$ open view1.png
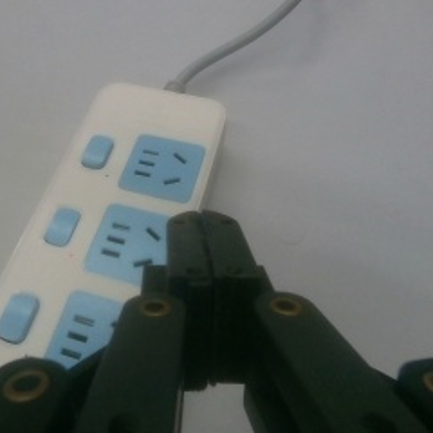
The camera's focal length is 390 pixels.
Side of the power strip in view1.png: left.
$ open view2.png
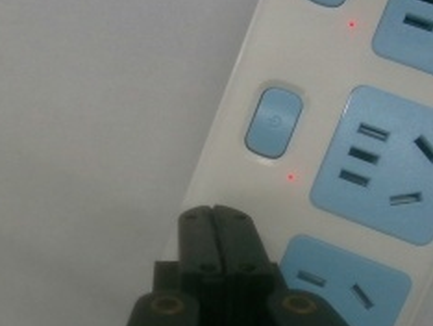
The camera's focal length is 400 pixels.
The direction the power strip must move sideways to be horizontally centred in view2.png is left.
